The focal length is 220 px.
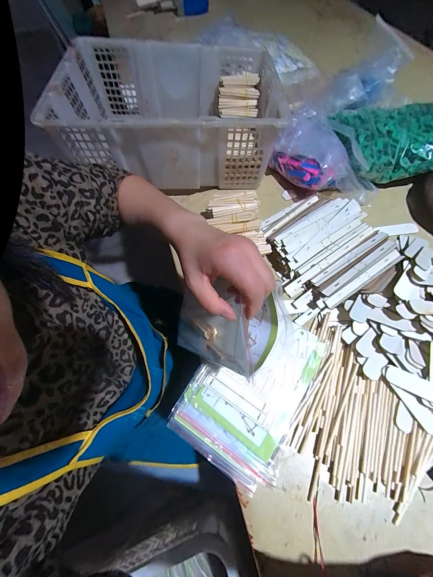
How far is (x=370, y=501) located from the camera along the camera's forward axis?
0.317 metres

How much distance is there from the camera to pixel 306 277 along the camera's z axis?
438mm

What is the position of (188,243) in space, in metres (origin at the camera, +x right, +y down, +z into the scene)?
(-0.031, -0.049, 0.246)

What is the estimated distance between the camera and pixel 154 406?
0.455 metres

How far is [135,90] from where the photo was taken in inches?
24.49

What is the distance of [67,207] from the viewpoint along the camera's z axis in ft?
0.863

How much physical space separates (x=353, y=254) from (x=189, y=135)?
1.334 feet

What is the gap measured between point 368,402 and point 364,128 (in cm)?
58.5

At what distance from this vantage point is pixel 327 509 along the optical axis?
1.039 feet

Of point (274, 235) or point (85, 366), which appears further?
point (274, 235)

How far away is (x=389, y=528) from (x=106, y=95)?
1.085 metres

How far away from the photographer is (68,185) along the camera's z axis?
0.265m

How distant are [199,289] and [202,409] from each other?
232mm

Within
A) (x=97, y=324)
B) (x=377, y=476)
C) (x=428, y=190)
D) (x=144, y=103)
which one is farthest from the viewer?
(x=144, y=103)

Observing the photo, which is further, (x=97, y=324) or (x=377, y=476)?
(x=377, y=476)

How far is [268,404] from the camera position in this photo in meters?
0.360

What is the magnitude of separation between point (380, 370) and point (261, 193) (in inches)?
18.77

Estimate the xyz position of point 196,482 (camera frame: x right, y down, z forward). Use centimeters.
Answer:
(-4.4, 43.3, 49.7)

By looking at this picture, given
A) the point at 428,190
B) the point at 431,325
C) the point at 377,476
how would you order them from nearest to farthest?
1. the point at 377,476
2. the point at 431,325
3. the point at 428,190

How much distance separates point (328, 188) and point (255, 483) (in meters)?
0.622

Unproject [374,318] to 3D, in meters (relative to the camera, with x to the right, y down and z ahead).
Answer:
(0.287, 0.054, 0.404)

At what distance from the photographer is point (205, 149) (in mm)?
467

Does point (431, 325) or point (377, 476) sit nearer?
point (377, 476)
